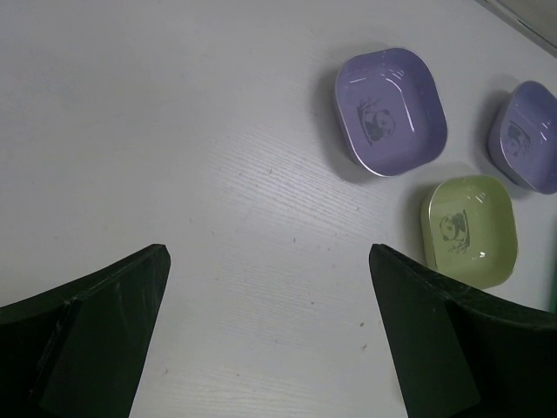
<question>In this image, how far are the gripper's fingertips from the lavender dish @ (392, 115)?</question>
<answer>0.342 m</answer>
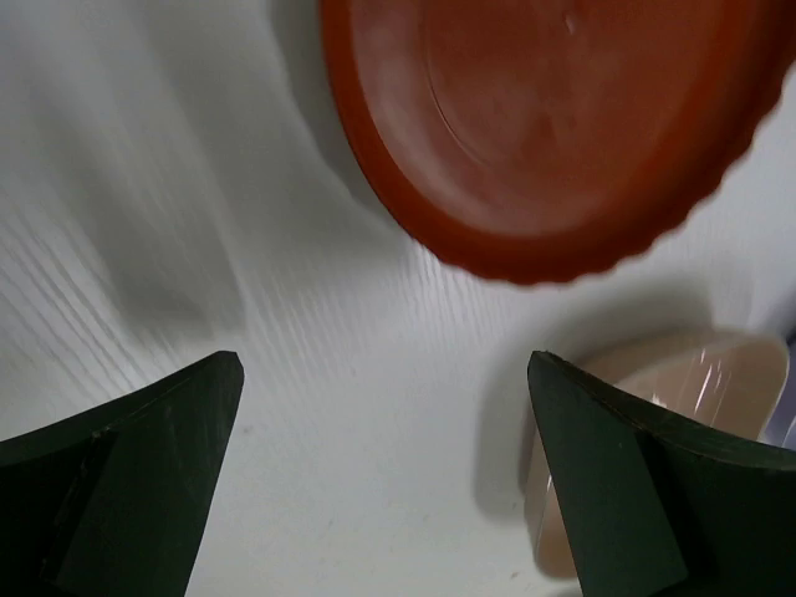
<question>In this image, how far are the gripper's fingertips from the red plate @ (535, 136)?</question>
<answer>0.091 m</answer>
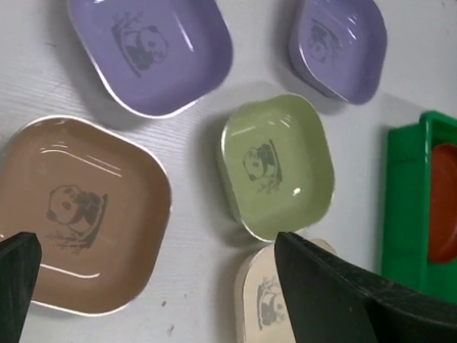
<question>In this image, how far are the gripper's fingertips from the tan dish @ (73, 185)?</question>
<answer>0.206 m</answer>
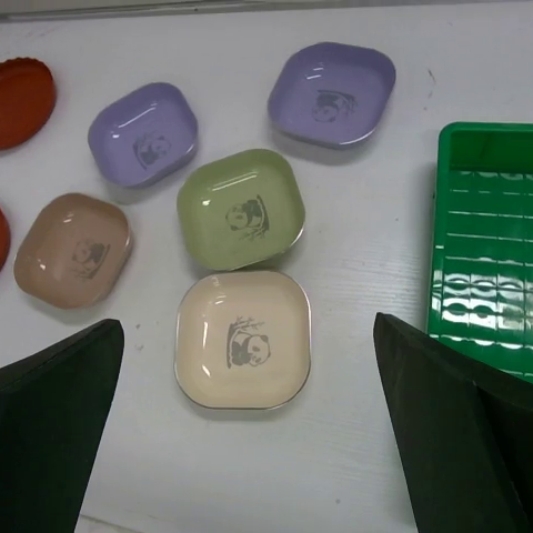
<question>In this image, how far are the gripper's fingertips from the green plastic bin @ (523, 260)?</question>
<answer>0.405 m</answer>
